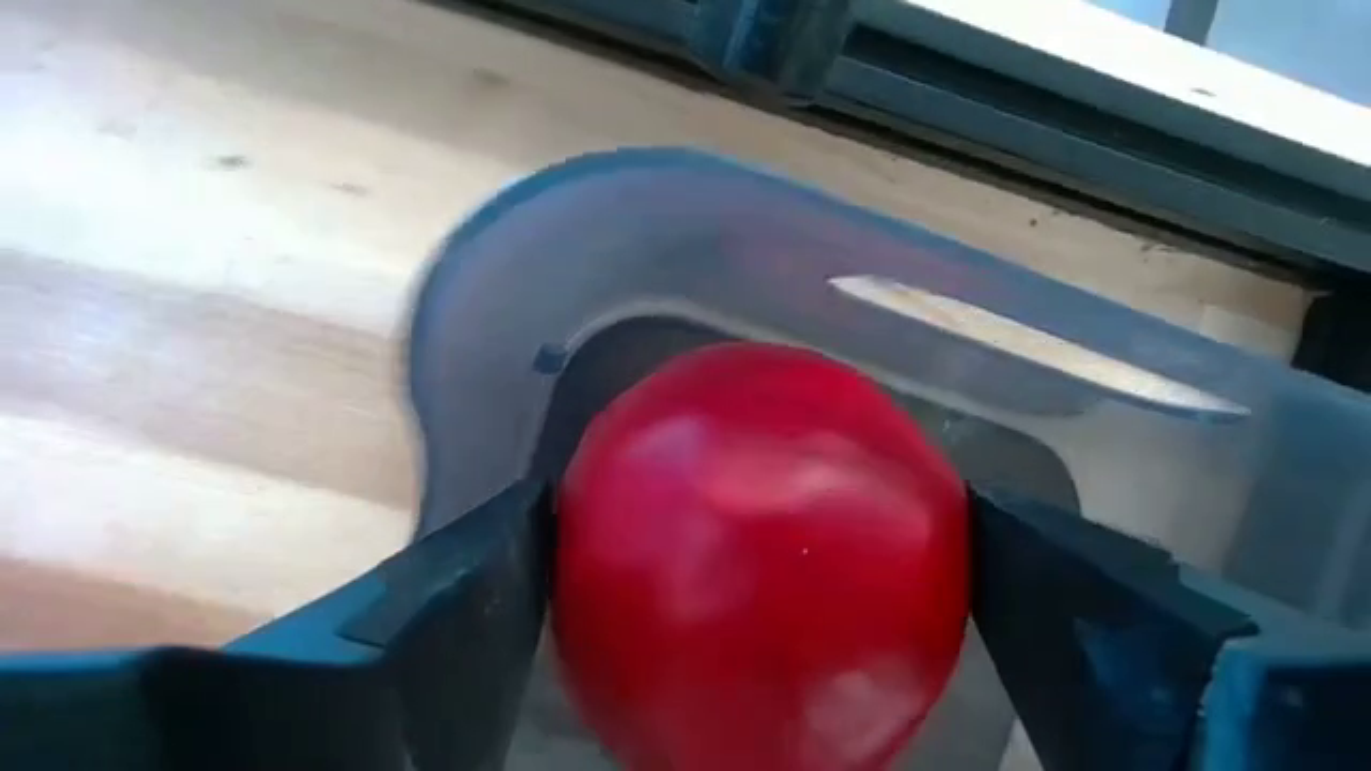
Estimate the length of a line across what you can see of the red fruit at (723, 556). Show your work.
Actual size ~ 5.6 cm
Edges: (558, 556), (967, 556)
Size in the image = 967 - 558 = 409 px
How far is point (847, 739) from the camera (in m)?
0.089
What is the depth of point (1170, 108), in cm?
13.4
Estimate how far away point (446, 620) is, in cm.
6.7
